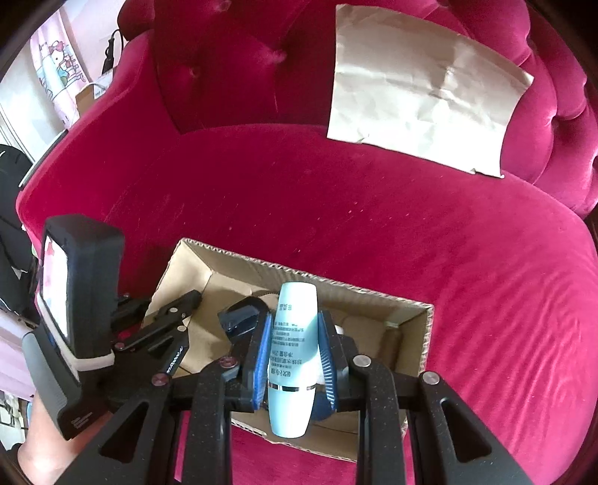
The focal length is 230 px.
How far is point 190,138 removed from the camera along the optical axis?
0.398m

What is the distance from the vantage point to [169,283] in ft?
0.596

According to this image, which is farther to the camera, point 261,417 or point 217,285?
point 217,285

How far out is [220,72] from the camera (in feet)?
1.037

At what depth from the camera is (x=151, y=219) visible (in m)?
0.300

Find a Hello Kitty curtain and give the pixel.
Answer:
[56, 67]

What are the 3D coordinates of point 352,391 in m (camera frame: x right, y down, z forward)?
(0.019, 0.045, 0.066)

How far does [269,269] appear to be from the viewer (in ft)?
0.568

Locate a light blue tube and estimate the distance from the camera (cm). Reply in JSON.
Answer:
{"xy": [293, 347], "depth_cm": 10.5}

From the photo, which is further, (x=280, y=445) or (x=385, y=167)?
(x=385, y=167)

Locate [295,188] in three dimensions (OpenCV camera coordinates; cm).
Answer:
(0.0, -8.9, 28.6)

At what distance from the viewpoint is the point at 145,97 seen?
330 mm

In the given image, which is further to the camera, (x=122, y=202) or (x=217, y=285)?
(x=122, y=202)

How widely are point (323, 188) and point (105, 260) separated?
252mm

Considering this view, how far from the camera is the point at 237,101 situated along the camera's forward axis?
0.364 meters

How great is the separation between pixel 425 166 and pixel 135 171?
0.544 metres

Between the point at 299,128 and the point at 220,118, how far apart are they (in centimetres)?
18.8

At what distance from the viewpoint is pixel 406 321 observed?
0.177m

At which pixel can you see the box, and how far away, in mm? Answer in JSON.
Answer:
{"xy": [428, 328], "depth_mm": 131}

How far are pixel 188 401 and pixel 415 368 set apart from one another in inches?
5.39
